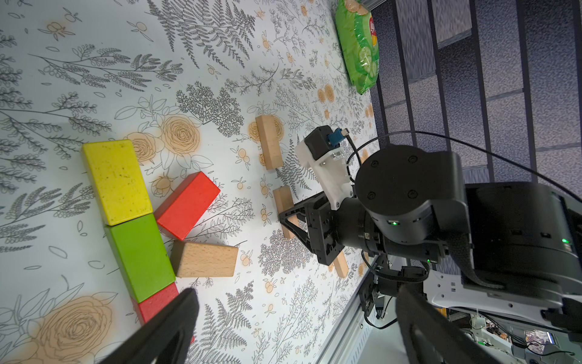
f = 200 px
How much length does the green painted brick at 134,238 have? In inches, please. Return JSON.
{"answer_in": 2.3}
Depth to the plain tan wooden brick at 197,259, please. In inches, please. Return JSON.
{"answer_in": 7.7}
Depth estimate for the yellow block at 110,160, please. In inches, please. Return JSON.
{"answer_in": 6.1}
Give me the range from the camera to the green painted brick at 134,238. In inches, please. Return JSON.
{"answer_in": 6.4}
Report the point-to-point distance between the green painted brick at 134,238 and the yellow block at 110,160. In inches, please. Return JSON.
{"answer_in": 2.3}
